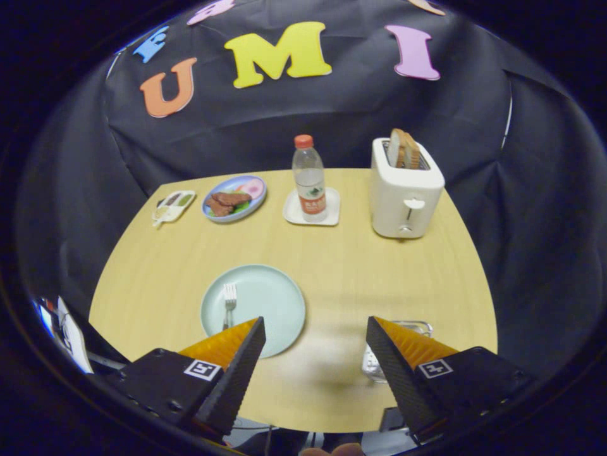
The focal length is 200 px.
Q: I want to know how far pixel (372, 127) is from the mint plate @ (274, 297).
A: approximately 65.8 centimeters
Q: What's the depth of pixel (379, 105) in this frame?
A: approximately 51.6 centimeters
Q: What is the depth value of the mint plate @ (274, 297)?
A: approximately 35.0 centimeters
Q: How far is the fork @ (229, 304) from me, looking through this camera?
A: approximately 34.5 centimeters
Q: Between the toaster @ (406, 190) and pixel (372, 127), which is nearer the lens?
A: the toaster @ (406, 190)
Q: I want to know how far pixel (361, 342) is from the fork @ (229, 304).
A: approximately 25.0 centimeters
